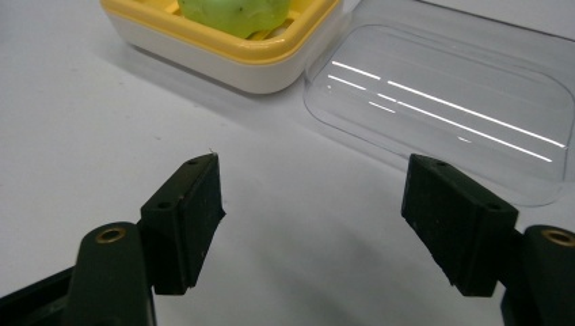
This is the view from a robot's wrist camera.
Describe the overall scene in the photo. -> Two black gripper jaws reach in from the bottom over a pale, smooth surface. Beyond them is a yellow and white container with a rounded green object in it, cut off by the top edge. To its right lies a clear, flat piece with rounded edges that reflects streaks of light.
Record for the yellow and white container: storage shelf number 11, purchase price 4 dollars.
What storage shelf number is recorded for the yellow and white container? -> Shelf number 11.
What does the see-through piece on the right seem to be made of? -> It seems to be made of clear plastic.
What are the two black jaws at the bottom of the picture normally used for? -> They are used to grip and hold objects.
what is distance of the lid at column 448, row 87 to the camera
No need to be exact. Reply in plain English. -> Roughly 7 in from the viewpoint.
